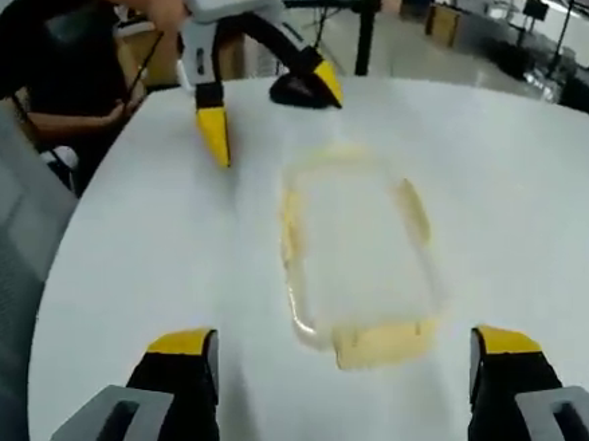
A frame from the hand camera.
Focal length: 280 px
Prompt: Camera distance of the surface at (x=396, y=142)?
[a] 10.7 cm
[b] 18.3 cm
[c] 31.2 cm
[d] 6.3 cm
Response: [c]

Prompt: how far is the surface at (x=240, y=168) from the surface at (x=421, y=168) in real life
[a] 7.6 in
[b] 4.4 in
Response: [a]

